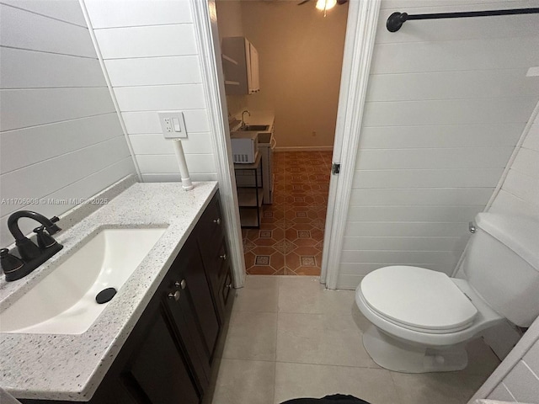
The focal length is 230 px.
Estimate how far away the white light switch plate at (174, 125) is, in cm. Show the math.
Opposite edges: (158, 113), (187, 138)
Actual span ≈ 19.3 cm
Span in pixels = sqrt((187 - 158)^2 + (138 - 113)^2) = 38 px
Distance from the camera = focal length * actual span / span in pixels = 230 * 19.3 / 38 = 116.8 cm
